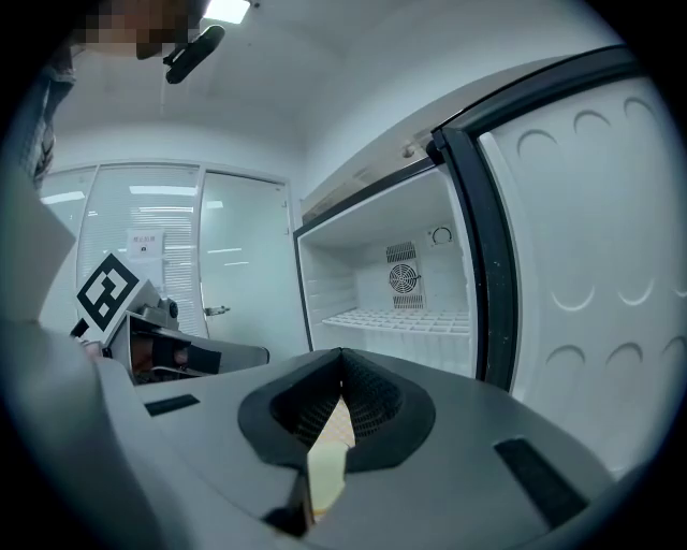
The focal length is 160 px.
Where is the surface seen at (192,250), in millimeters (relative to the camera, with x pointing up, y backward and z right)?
(168, -1026, -1214)

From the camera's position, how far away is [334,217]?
0.321 metres

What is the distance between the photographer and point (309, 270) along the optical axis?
1.432 feet

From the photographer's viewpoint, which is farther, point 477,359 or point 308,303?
point 308,303

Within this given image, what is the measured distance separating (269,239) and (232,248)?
383 mm

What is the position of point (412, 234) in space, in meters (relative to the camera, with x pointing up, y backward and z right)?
(0.099, -0.412, 0.185)

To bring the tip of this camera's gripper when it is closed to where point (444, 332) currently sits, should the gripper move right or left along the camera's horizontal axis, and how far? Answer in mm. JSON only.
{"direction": "right", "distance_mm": 167}

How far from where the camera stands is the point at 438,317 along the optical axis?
0.302 m

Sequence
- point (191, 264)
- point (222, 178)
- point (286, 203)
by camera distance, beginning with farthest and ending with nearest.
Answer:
point (286, 203)
point (222, 178)
point (191, 264)

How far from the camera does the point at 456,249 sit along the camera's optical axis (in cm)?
33.5

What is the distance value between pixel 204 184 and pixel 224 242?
1.976ft

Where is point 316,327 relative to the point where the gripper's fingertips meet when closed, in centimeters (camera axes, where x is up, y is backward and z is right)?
(-9.7, -31.8, -6.8)

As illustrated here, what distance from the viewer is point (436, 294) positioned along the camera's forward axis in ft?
1.240

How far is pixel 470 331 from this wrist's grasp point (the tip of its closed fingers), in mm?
185

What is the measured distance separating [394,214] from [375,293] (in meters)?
0.272

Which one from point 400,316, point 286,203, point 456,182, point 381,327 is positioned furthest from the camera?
point 286,203

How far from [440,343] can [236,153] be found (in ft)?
7.206

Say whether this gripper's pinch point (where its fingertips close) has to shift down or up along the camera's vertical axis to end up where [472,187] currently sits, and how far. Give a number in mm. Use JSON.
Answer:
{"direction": "up", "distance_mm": 129}

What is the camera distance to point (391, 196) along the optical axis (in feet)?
0.800

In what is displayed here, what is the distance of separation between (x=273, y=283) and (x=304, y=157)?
164.8cm

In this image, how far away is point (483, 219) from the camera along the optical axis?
112 mm

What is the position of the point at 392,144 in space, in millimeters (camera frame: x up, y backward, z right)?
(1026, -1088, 392)

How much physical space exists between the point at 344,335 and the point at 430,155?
0.484 metres

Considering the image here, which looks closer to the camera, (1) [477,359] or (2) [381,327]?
(1) [477,359]

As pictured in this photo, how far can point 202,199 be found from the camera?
3.633 feet

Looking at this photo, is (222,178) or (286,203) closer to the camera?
(222,178)

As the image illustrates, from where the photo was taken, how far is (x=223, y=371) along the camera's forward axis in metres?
0.104
